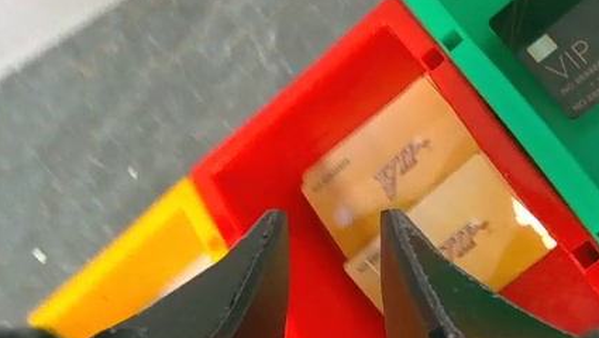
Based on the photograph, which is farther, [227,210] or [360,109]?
[360,109]

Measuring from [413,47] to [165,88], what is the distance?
0.696 feet

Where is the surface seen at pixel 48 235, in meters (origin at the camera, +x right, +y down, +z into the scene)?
(-0.172, 0.046, 0.433)

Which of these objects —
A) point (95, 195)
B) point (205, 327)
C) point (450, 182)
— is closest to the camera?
point (205, 327)

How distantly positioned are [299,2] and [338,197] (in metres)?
0.125

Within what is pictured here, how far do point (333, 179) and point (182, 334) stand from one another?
23.4cm

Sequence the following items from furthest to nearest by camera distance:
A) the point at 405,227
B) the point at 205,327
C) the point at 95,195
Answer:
the point at 95,195, the point at 405,227, the point at 205,327

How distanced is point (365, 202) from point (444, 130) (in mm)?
52

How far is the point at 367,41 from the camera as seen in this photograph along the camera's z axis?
0.801ft

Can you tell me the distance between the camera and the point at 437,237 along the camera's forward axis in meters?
0.278

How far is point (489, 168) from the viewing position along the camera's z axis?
27.0cm

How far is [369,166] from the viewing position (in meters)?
0.299

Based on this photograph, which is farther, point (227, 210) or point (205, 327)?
point (227, 210)

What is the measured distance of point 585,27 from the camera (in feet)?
0.841

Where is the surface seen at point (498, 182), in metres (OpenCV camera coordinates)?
(0.090, 0.006, 0.268)

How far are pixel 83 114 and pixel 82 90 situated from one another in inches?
0.71

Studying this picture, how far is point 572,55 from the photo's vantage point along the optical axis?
25.8cm

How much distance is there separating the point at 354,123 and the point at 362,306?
9.0 cm

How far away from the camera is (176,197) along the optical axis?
11.05 inches

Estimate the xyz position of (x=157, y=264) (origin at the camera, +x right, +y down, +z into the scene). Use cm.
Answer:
(-6.9, 4.7, 30.7)

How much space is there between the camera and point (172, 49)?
0.401 m

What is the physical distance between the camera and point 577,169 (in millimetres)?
195

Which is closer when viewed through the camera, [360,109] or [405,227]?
[405,227]
